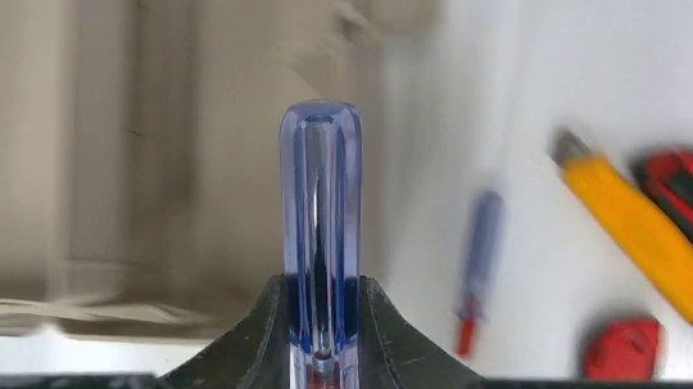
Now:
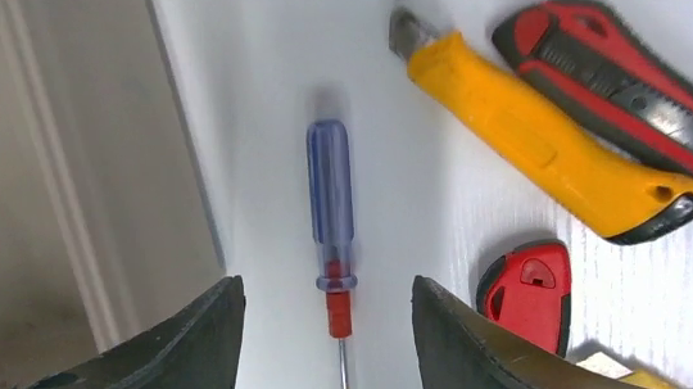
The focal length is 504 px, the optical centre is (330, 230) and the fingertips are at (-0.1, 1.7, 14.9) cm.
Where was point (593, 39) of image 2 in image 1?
out of view
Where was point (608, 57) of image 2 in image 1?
out of view
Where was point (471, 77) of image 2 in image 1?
[609, 187]
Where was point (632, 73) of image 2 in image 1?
out of view
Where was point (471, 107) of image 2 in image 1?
[604, 207]
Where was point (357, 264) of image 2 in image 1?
[491, 305]
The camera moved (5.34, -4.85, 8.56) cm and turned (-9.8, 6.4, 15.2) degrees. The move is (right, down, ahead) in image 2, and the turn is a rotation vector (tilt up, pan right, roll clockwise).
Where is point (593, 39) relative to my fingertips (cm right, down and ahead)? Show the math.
Same point in image 1: out of view, so can't triangulate
Depth by eye ≈ 19.5 cm
Right of the camera ≈ 10.3 cm
Down from the camera ≈ -7.5 cm
Offset = (right, down, depth) - fingertips = (10.3, -7.5, 19.5) - (-0.1, 1.7, 14.9) = (10.4, -9.2, 4.6) cm
Would closing now pinch that exact spot? no
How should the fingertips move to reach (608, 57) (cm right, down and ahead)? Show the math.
Same point in image 1: out of view, so can't triangulate
Depth by eye ≈ 19.4 cm
Right of the camera ≈ 10.9 cm
Down from the camera ≈ -6.8 cm
Offset = (right, down, depth) - fingertips = (10.9, -6.8, 19.4) - (-0.1, 1.7, 14.9) = (11.0, -8.5, 4.5) cm
Would closing now pinch that exact spot? no
